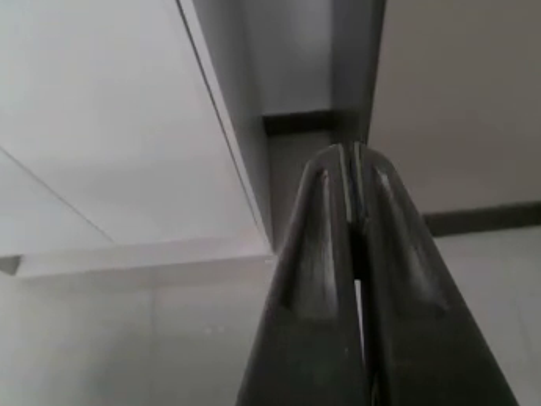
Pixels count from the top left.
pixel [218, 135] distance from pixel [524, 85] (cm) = 42.7
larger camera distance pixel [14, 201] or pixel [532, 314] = pixel [532, 314]
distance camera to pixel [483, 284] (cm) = 111.1
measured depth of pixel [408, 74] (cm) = 62.7
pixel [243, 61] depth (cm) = 86.7
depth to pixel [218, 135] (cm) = 72.6
